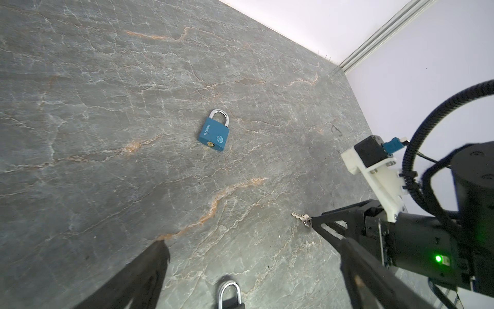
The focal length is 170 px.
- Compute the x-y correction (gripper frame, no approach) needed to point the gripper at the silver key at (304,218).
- right: 3.7 in / down: 5.3 in
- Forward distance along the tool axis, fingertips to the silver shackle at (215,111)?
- approximately 8.0 in
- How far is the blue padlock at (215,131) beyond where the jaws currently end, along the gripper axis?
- approximately 6.7 in
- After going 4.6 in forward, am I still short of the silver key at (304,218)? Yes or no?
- yes
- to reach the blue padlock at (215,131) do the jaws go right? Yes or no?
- no
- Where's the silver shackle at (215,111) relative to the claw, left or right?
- left
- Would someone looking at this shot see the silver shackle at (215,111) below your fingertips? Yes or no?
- no
